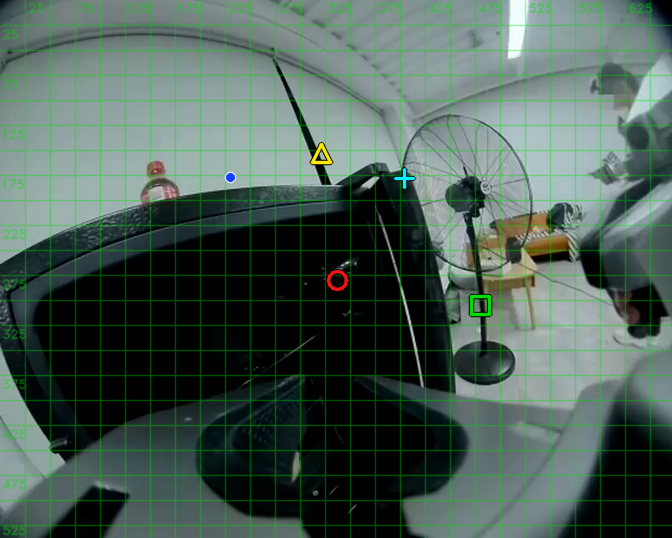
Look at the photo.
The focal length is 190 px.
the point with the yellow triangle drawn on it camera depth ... 111.3 centimetres
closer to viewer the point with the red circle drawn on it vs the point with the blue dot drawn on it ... the point with the red circle drawn on it
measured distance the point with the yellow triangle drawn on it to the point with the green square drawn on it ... 133.6 centimetres
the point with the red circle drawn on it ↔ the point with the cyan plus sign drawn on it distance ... 16.3 centimetres
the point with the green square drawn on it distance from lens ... 94.7 centimetres
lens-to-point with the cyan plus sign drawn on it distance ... 22.5 centimetres
